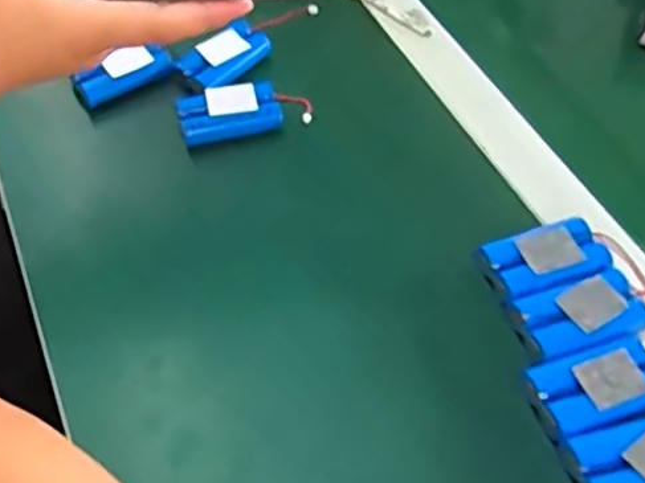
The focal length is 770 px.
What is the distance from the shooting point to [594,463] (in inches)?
15.51

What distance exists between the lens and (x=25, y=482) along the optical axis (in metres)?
0.32

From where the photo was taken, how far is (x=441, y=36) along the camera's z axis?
0.58 m

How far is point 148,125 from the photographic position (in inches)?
20.49

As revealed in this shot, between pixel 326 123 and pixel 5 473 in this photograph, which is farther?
pixel 326 123

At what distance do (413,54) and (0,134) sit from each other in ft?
0.96

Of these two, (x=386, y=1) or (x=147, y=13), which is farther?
(x=386, y=1)

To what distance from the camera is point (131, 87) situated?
51.7 centimetres

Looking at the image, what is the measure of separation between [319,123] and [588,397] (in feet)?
0.79

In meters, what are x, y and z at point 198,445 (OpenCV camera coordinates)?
(-0.062, 0.100, 0.389)

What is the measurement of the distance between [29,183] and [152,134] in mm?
90

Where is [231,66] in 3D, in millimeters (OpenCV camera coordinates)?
(-64, -123, 528)

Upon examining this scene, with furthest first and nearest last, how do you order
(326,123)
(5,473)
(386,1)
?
(386,1) → (326,123) → (5,473)

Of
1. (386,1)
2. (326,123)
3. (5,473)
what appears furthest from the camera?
(386,1)

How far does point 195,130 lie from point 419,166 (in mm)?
149

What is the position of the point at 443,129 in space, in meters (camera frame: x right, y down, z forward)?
(0.079, -0.076, 0.522)

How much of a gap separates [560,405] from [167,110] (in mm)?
303

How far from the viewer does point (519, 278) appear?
1.470ft

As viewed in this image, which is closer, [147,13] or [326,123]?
[147,13]

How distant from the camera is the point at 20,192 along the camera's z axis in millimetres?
483

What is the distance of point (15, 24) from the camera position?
33.0 cm

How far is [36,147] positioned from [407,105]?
25.3 cm

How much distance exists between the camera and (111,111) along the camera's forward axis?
1.689ft
